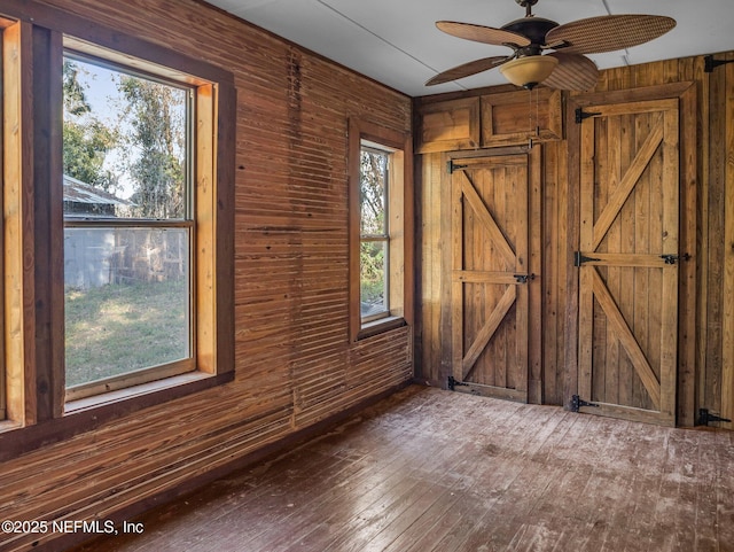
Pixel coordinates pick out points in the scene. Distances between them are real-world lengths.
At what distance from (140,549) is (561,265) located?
375 centimetres

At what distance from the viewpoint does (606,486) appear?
123 inches

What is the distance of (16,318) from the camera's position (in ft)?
7.48

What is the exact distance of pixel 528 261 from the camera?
4.77 meters

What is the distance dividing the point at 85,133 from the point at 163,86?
59cm

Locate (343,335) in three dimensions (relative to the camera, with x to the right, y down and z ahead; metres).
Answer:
(-0.19, 0.48, 4.32)

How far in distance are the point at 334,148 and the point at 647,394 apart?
314 centimetres

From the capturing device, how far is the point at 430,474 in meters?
3.28

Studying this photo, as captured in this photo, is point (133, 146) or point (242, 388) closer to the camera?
point (133, 146)

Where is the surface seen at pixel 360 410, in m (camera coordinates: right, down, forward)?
(-0.05, 1.13, 4.54)

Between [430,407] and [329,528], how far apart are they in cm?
213

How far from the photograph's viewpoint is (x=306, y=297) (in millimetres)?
3898

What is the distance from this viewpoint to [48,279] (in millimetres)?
2344

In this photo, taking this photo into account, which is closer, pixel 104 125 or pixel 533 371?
pixel 104 125

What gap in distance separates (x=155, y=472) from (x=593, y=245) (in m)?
3.61

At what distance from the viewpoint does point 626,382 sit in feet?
14.3

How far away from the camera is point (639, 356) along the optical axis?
430 centimetres

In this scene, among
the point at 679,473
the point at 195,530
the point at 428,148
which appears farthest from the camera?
the point at 428,148

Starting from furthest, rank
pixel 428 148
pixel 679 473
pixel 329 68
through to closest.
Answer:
pixel 428 148 > pixel 329 68 > pixel 679 473

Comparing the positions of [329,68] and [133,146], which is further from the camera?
[329,68]

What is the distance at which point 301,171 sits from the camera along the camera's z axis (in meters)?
3.83

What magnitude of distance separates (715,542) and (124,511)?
9.31ft

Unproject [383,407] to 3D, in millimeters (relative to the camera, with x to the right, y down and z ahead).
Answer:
(142, 1129, 4629)
